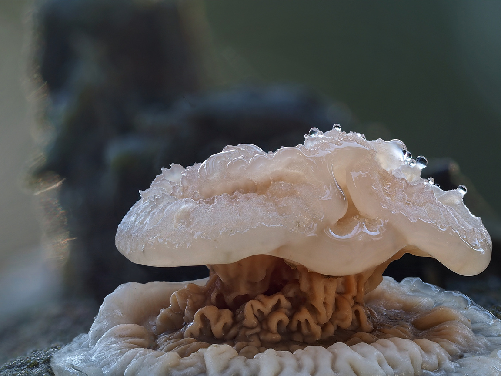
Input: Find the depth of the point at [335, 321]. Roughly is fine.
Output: It's about 6 cm away.
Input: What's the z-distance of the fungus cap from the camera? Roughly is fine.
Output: About 5 cm.
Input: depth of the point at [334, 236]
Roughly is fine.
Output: It's roughly 5 cm from the lens.
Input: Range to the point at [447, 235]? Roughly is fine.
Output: It's about 6 cm away.
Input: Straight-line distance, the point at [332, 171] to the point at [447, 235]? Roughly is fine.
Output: 1 cm or so.
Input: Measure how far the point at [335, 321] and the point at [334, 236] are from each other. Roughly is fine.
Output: Roughly 1 cm.
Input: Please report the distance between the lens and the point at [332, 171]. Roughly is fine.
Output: Around 6 cm.
